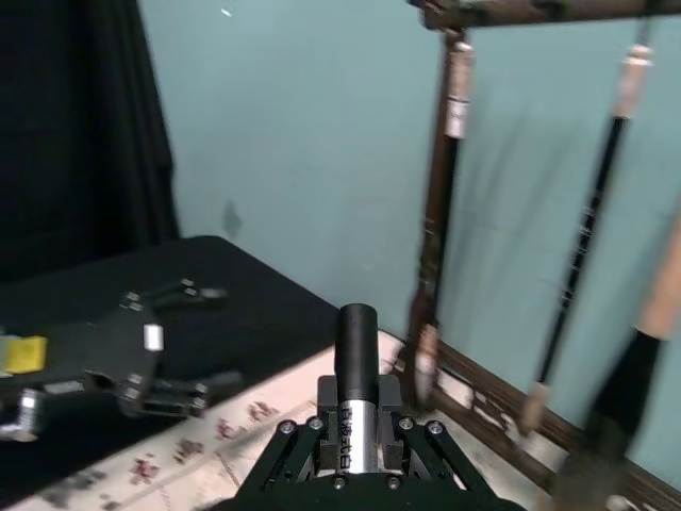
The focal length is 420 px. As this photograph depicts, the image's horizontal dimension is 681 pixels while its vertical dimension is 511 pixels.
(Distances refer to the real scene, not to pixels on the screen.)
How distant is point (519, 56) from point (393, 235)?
0.209 metres

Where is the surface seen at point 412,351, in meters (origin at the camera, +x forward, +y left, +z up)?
(0.322, -0.057, -0.074)

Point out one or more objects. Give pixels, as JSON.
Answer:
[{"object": "water-based marker", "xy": [359, 352]}]

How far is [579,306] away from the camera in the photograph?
33.0cm

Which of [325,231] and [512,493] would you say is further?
[325,231]

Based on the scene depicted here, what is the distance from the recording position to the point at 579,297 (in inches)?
12.91

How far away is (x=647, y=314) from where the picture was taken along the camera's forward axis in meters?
0.184

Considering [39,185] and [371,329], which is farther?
[39,185]

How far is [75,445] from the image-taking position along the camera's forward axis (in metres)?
0.359

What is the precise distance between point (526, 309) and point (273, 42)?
0.433m

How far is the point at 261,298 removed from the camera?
0.580 m

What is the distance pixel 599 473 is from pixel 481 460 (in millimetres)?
149

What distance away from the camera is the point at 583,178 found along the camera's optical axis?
0.305 meters

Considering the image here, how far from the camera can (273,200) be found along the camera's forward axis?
619 mm

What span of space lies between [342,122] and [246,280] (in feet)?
0.913

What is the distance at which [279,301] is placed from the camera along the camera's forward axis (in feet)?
1.873

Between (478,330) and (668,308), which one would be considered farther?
(478,330)

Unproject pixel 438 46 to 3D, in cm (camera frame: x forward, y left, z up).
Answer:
(36.4, -8.8, 18.3)
